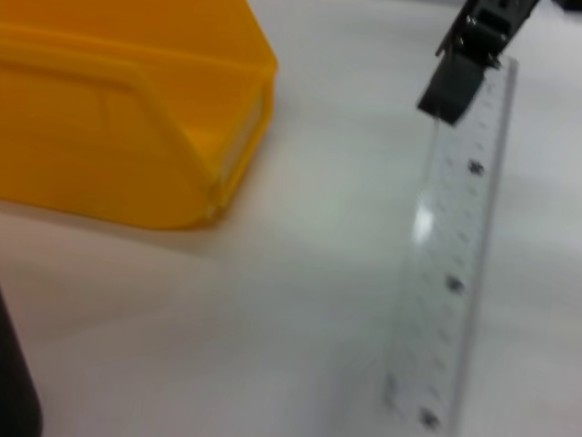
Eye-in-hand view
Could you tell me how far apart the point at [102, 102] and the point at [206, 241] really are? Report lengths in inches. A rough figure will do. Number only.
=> 4
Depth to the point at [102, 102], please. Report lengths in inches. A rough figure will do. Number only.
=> 14
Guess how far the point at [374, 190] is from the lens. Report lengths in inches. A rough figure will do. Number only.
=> 18
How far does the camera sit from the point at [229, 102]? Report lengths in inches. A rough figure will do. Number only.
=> 18
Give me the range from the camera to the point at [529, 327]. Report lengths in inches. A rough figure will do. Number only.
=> 15
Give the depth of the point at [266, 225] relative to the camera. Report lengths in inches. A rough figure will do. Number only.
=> 17
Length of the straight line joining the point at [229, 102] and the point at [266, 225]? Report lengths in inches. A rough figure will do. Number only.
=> 4
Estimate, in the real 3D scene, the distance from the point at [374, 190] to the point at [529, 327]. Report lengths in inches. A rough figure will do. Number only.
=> 6
